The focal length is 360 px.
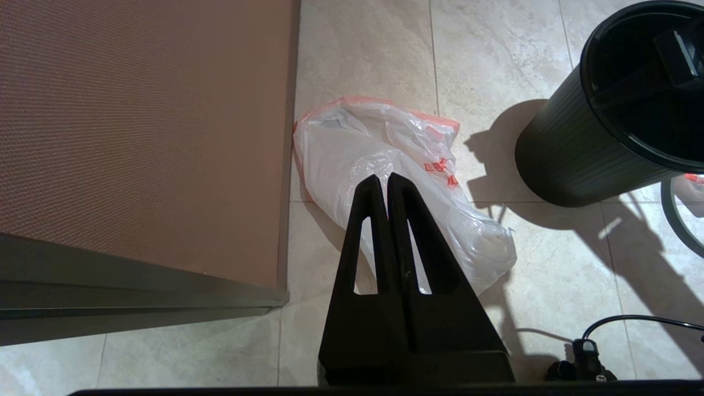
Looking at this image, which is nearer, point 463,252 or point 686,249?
point 463,252

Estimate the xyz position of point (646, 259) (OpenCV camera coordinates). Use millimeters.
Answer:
(558, 107, 673)

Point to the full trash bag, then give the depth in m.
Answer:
(352, 148), 0.645 m

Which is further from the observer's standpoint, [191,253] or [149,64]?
[191,253]

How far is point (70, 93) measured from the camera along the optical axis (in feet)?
0.621

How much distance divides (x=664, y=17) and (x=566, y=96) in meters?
0.163

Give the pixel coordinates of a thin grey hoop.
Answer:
(673, 214)

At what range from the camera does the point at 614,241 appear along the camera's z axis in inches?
26.86

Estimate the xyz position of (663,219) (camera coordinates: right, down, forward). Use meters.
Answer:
(0.613, 0.032, 0.698)

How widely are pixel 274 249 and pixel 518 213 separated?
468 millimetres

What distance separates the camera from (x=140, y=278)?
0.241 meters

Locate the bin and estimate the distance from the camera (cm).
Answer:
(578, 153), 53.1 cm

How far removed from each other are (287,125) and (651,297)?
743 mm

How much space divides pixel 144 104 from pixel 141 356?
0.547 metres

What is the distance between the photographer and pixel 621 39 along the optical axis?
20.32 inches

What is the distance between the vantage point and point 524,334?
0.627 meters

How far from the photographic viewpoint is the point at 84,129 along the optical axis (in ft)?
0.648

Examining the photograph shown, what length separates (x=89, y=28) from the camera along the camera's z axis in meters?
0.201

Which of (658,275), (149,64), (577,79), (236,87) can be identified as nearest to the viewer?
(149,64)

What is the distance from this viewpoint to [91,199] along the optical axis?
20.1 centimetres
